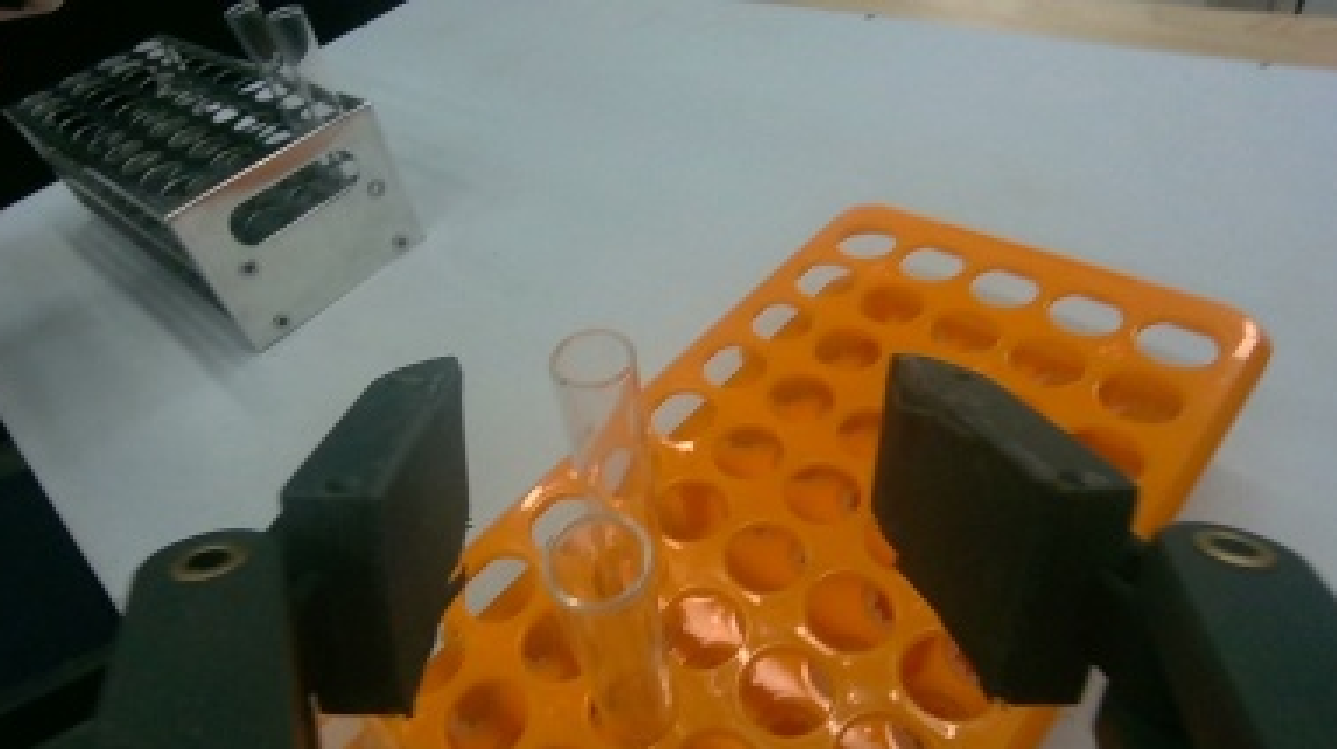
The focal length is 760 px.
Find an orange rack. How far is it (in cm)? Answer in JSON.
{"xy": [845, 740], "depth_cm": 14.6}
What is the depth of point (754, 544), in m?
0.18
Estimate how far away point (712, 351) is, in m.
0.22
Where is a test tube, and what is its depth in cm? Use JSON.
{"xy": [589, 365], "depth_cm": 13.4}
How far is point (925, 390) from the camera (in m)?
0.09
